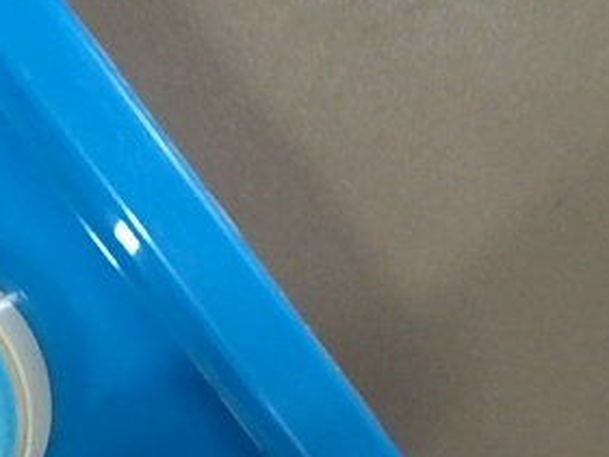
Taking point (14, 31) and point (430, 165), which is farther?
point (430, 165)

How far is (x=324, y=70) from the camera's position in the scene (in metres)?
0.17

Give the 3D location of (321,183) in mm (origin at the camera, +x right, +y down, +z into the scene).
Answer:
(3, -9, 173)

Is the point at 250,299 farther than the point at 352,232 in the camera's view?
No

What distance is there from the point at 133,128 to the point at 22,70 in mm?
20

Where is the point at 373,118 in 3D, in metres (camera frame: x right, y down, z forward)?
(0.014, -0.022, 0.173)

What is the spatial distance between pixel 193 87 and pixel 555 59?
0.07 m

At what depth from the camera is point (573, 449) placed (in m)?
0.18

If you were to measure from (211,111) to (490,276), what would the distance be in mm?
66

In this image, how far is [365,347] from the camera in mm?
175

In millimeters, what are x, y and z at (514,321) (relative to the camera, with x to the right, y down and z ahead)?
(44, 20, 176)

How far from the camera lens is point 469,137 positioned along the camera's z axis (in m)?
0.17

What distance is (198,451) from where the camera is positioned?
0.17m

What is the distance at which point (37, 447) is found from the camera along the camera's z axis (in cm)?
16.3

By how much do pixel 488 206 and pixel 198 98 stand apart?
0.06 metres

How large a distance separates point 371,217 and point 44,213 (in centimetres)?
6.7

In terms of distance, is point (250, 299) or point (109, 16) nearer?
point (250, 299)

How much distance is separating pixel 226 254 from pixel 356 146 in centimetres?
4.5

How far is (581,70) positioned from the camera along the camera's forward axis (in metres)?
0.17

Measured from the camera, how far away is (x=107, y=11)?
17.0 cm

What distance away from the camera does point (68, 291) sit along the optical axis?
170 millimetres
